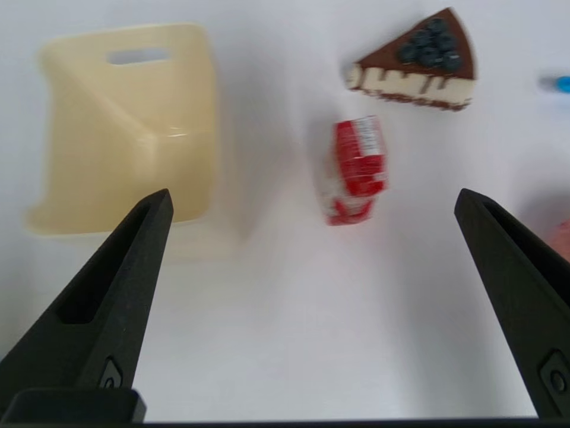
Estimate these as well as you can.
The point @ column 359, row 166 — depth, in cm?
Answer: 22.4 centimeters
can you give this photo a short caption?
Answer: gripper above a toy cake slice, red and white item and cream bin
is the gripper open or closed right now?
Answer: the gripper is open, with its two black fingers spread wide apart.
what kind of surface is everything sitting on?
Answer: everything is on a plain white surface.
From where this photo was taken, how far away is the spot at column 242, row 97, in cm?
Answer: 34.0 centimeters
